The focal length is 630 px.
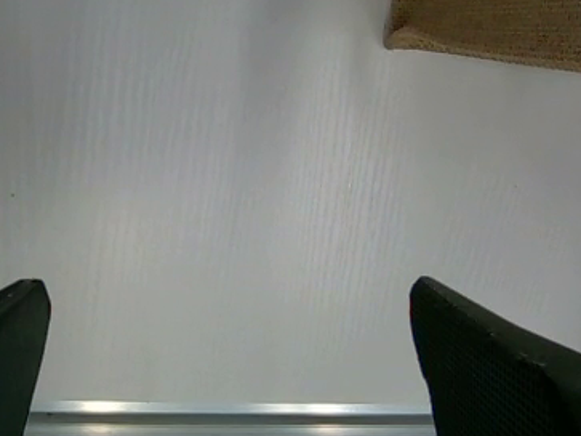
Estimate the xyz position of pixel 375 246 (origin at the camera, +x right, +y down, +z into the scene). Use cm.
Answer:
(4.6, 1.6, 35.8)

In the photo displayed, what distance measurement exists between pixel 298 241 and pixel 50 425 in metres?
0.175

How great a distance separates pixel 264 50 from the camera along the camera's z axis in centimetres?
30.9

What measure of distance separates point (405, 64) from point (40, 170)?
0.193 metres

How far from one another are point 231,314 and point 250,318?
0.45 inches

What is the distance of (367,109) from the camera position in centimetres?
33.2

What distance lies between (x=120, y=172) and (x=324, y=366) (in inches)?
6.51

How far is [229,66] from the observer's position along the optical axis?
1.005 feet

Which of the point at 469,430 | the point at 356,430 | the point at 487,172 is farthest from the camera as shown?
the point at 356,430

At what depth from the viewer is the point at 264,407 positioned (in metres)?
0.373

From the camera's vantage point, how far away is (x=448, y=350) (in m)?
0.127

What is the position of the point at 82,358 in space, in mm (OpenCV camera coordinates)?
(-114, 77, 332)

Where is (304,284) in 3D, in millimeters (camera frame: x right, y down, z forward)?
(7, 37, 354)

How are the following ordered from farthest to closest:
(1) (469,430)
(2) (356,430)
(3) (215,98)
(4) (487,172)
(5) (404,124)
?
(2) (356,430) > (4) (487,172) > (5) (404,124) > (3) (215,98) > (1) (469,430)

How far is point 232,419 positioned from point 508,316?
17.8cm

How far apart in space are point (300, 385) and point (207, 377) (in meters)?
0.057

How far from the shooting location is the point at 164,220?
321 millimetres

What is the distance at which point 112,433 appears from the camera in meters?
0.353

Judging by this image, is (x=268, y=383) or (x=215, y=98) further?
(x=268, y=383)

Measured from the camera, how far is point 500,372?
103mm

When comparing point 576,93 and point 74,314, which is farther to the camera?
point 576,93

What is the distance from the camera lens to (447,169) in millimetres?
355

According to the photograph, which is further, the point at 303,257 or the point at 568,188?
the point at 568,188
